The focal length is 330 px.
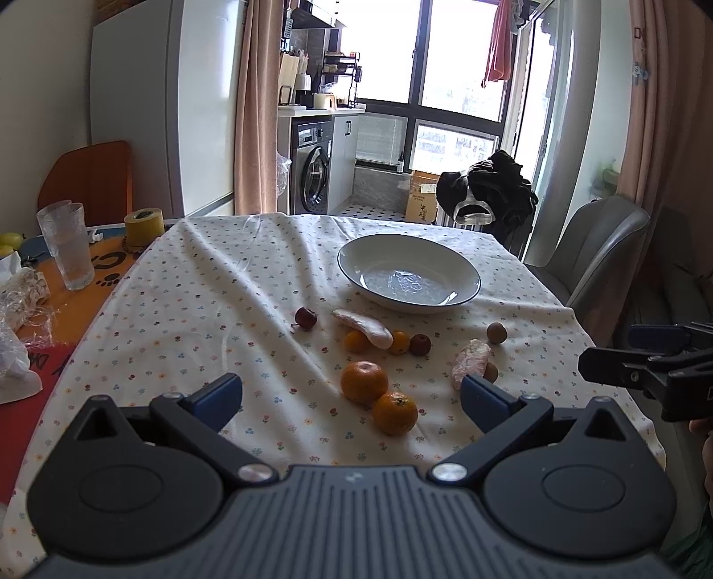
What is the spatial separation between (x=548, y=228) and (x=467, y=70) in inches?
72.95

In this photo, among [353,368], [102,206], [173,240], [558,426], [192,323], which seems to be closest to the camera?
[558,426]

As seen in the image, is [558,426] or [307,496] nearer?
[307,496]

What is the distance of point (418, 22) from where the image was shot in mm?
2109

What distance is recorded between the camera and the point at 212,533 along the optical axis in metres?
0.041

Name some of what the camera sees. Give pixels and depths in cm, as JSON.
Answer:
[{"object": "bowl", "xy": [408, 274], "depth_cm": 51.3}]

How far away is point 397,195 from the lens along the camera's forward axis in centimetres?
294.1

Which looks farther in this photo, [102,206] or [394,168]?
[394,168]

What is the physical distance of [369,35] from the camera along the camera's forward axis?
2.322 metres

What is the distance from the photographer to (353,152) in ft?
8.979

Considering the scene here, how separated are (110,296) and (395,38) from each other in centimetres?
308.0

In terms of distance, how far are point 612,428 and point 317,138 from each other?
214.1 cm

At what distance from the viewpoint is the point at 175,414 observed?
0.253 feet

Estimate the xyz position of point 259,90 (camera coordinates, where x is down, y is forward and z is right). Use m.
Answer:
(-0.859, 1.147, -0.389)

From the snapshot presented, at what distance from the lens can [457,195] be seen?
134.4 cm

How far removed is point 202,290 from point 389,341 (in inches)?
10.56

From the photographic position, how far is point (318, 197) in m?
2.203

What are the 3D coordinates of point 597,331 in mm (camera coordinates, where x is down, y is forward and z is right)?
(151, 1155, 1071)
